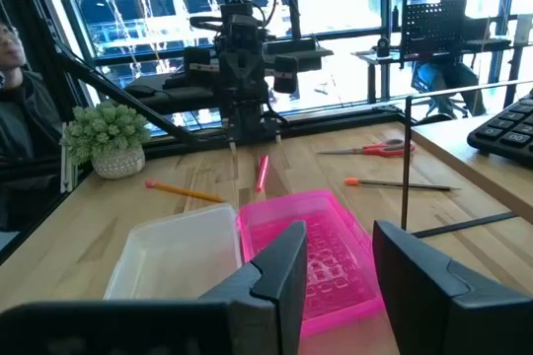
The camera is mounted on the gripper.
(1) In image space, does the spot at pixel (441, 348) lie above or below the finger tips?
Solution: Below
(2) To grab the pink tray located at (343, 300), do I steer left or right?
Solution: Right
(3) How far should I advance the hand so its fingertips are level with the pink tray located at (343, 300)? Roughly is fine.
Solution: 16 cm
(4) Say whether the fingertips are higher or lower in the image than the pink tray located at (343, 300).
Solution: Higher
